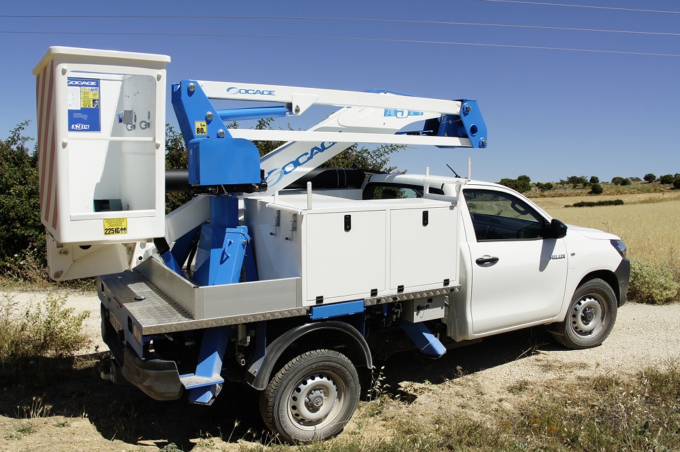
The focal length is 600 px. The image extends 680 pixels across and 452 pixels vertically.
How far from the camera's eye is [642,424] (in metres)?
4.84

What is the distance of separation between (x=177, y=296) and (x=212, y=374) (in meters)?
0.71

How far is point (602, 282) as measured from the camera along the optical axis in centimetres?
727

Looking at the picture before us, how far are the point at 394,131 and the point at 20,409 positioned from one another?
4.61 metres

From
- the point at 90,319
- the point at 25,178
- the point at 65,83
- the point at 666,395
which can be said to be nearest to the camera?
the point at 65,83

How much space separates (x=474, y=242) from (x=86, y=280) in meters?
8.01

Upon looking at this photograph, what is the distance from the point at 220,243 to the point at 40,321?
3.19m

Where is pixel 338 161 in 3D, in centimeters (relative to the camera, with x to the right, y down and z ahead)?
(-4, -138, 1278)

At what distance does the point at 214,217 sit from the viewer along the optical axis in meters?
5.43

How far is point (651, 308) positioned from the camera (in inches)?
378

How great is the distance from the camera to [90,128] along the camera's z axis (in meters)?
5.05

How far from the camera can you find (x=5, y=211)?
11.6 metres

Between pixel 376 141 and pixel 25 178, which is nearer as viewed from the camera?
pixel 376 141

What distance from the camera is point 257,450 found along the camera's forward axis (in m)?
4.57

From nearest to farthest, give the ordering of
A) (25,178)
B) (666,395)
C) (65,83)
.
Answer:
(65,83) → (666,395) → (25,178)

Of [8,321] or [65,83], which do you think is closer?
[65,83]

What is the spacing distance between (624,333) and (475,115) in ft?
12.6

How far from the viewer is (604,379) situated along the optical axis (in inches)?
245

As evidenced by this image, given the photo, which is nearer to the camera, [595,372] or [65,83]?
[65,83]

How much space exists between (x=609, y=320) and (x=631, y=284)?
3251 millimetres

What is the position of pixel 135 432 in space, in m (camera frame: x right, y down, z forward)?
(-1.75, 1.77, 5.15)

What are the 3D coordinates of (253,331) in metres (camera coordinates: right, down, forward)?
(-0.69, 0.84, 4.76)

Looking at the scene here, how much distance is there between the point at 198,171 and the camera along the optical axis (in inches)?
192
